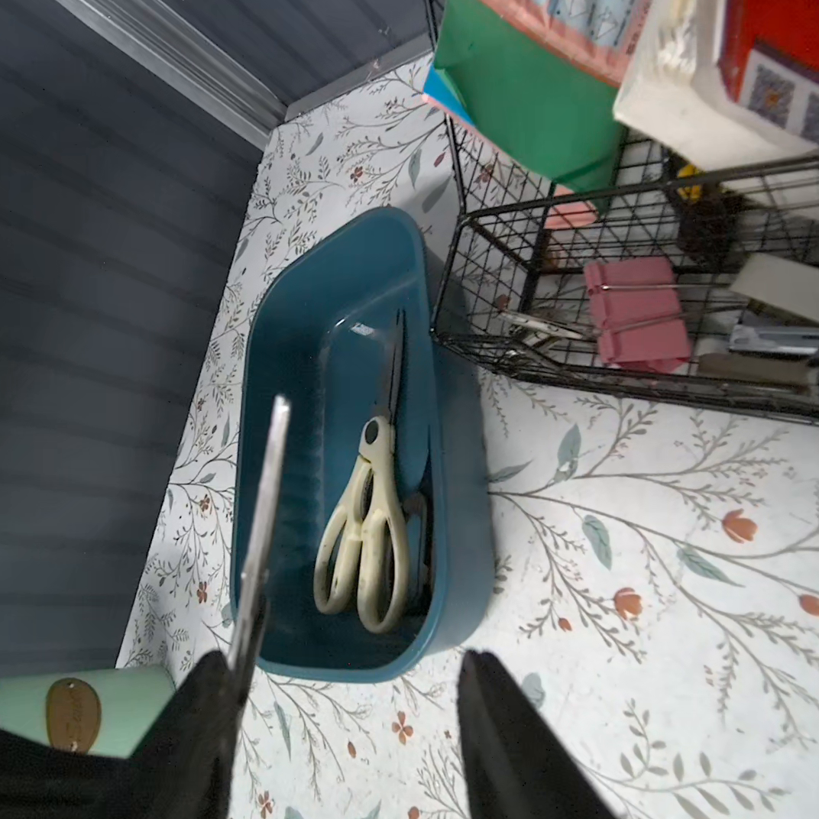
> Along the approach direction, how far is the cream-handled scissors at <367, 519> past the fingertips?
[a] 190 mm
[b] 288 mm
[a]
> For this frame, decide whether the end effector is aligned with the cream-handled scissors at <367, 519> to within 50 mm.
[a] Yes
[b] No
[b]
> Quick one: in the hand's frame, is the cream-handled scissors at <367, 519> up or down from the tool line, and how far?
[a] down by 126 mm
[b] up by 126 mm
[a]
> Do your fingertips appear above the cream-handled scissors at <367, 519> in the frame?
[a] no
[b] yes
[a]
